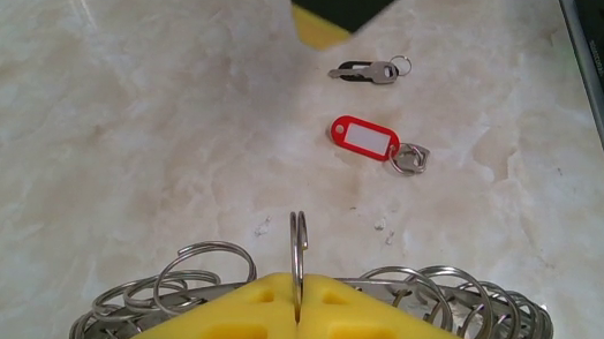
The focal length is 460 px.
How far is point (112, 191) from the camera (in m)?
0.303
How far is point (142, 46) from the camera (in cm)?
40.6
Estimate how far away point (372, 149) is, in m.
0.311
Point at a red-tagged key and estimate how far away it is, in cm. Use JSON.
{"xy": [362, 136], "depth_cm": 31.3}
